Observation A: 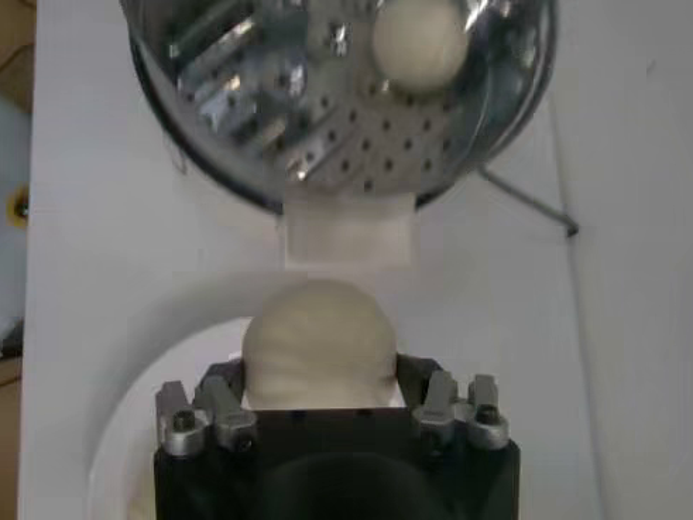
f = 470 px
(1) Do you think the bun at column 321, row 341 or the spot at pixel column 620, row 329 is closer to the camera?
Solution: the bun at column 321, row 341
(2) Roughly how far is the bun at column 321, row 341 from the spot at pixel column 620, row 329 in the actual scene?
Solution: approximately 17.4 inches
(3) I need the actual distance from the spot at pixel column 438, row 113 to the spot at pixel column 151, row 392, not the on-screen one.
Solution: approximately 13.6 inches
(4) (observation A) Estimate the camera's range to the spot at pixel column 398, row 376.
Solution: approximately 9.2 inches
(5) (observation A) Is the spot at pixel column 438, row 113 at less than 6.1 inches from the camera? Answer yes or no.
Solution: no
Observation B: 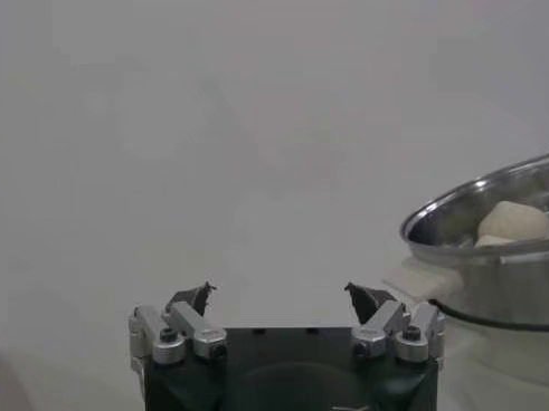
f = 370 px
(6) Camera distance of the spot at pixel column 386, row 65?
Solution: approximately 26.6 inches
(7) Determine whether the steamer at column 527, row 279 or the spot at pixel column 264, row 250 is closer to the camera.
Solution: the steamer at column 527, row 279
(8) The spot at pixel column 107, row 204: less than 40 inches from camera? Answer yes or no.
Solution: yes
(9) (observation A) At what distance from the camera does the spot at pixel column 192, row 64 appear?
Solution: approximately 13.2 inches
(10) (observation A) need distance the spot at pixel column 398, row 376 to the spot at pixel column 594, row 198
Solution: approximately 17.4 inches
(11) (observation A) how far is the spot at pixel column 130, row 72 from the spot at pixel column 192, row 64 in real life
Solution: approximately 7.4 inches
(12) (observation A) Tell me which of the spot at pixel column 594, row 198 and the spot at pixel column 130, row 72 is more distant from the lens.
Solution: the spot at pixel column 594, row 198
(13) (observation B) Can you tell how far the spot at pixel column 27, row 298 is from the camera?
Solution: approximately 24.6 inches
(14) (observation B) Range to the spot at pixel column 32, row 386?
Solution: approximately 25.2 inches
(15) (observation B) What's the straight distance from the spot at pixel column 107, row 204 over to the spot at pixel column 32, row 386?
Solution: approximately 14.2 inches
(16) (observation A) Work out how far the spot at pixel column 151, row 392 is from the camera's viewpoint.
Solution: approximately 16.1 inches
